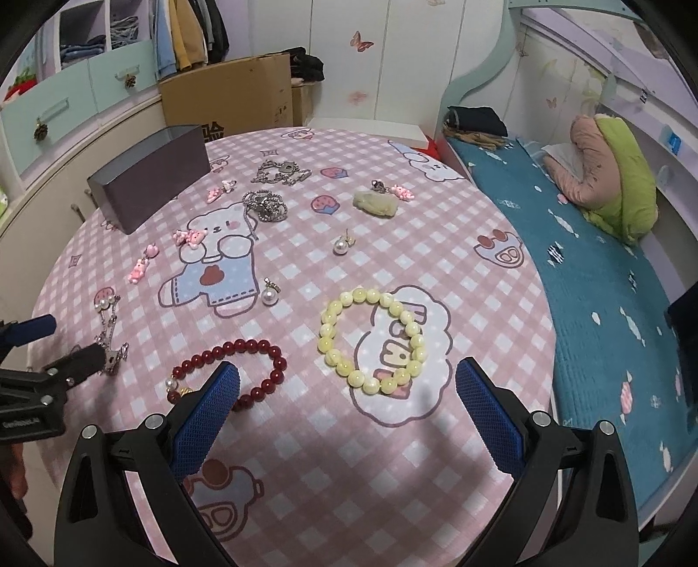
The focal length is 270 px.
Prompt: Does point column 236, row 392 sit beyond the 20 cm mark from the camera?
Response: No.

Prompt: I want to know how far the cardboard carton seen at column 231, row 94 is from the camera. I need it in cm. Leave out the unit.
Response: 67.5

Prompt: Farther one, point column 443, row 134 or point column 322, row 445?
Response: point column 443, row 134

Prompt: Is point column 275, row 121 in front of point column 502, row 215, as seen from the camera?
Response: No.

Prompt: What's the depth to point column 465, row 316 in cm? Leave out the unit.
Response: 17.5

